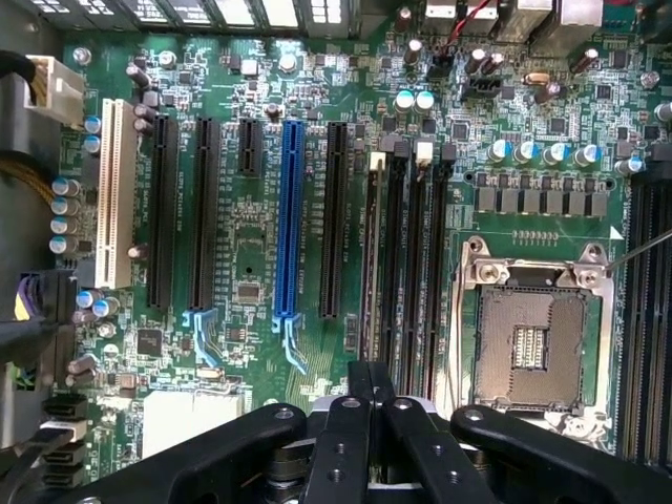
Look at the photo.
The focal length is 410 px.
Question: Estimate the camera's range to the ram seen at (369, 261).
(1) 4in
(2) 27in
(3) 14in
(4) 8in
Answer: (4)

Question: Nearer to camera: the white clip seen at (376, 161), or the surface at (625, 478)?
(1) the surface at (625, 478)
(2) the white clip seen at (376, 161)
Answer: (1)

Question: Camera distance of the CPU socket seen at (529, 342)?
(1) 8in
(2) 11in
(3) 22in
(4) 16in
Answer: (1)

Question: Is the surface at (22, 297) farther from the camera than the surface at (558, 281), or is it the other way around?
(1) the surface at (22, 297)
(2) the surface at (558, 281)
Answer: (2)

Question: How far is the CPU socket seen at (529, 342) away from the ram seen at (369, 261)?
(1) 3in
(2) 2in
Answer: (1)

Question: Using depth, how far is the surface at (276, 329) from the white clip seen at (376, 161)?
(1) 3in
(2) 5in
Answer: (1)

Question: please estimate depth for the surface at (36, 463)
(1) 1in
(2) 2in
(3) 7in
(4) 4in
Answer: (3)

